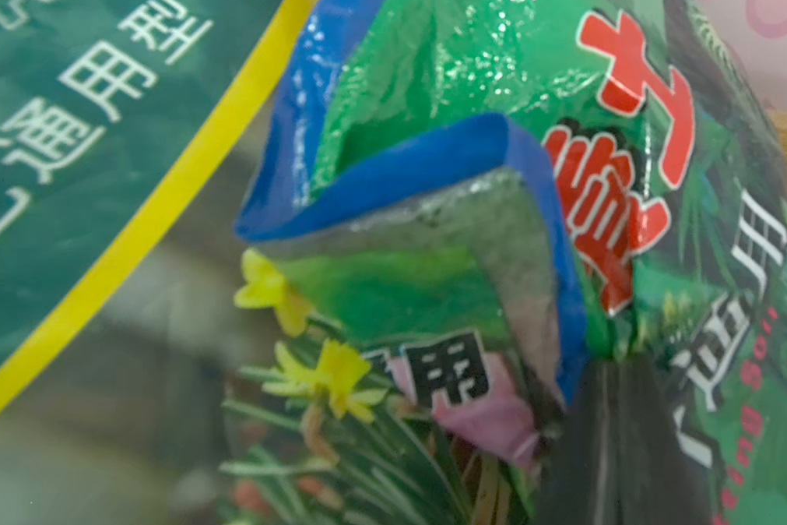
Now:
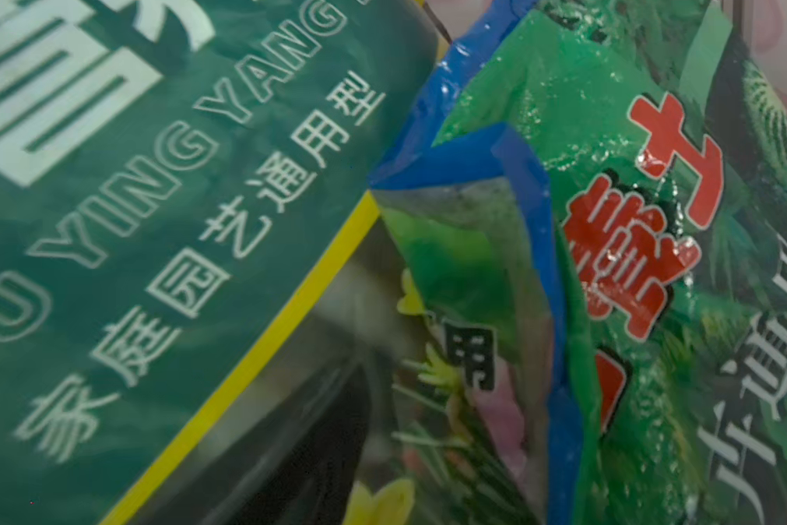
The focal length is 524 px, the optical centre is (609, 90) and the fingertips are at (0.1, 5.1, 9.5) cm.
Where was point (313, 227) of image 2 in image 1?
[100, 200]
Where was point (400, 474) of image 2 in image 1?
[231, 518]
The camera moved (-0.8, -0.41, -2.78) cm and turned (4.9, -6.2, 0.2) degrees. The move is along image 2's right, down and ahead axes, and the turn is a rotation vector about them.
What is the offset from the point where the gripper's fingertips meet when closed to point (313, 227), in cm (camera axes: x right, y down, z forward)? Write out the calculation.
In image 1: (100, 200)
Lens distortion: small
Corrected for the turn = (100, 200) rotated by (-4.9, 6.2, -0.2) degrees = (192, 237)
Shift in x = 192 - 313 = -121 px
Pixels from centre = 192 - 609 = -417 px
Depth = (focal length * move right - pixels from centre * move ahead) / shift = (524 * (-0.8) - (-417) * (-2.78)) / (-121) = (-419.2 - 1159.26) / (-121) = -1578.46 / (-121) = 13.0 cm
Right of the camera: about -7.3 cm
Down from the camera: about 3.2 cm
Offset = (right, down, depth) - fingertips = (-7.3, 3.2, 13.0) - (0.1, 5.1, 9.5) = (-7.4, -1.9, 3.5) cm
Would the fingertips close on that exact spot? no
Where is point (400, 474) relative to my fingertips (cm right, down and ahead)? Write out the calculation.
In image 1: (231, 518)
Lens distortion: small
Corrected for the turn = (231, 518) rotated by (-4.9, 6.2, -0.2) degrees = (289, 565)
Shift in x = 289 - 400 = -111 px
Pixels from centre = 289 - 609 = -320 px
Depth = (focal length * move right - pixels from centre * move ahead) / shift = (524 * (-0.8) - (-320) * (-2.78)) / (-111) = (-419.2 - 889.6) / (-111) = -1308.8 / (-111) = 11.8 cm
Right of the camera: about -4.7 cm
Down from the camera: about 8.1 cm
Offset = (right, down, depth) - fingertips = (-4.7, 8.1, 11.8) - (0.1, 5.1, 9.5) = (-4.8, 3.0, 2.3) cm
Would the fingertips close on that exact spot? no
